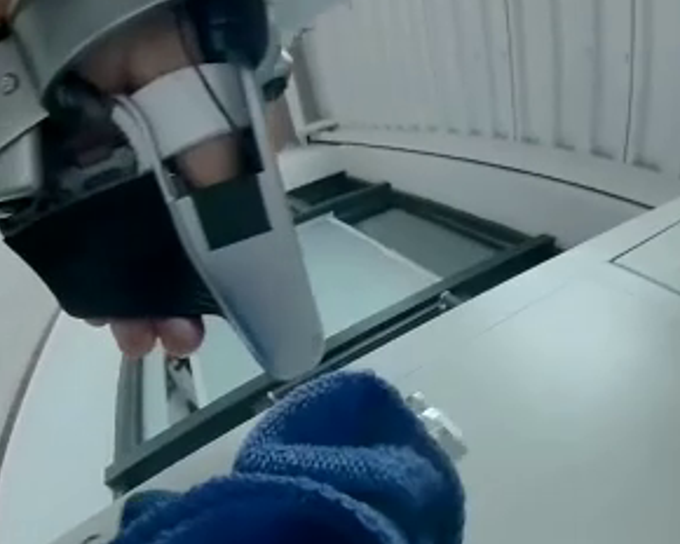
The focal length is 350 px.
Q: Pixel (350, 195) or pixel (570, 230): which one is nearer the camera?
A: Pixel (570, 230)
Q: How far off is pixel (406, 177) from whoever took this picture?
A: 9.4 ft
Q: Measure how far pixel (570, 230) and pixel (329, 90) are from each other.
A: 11.3 ft
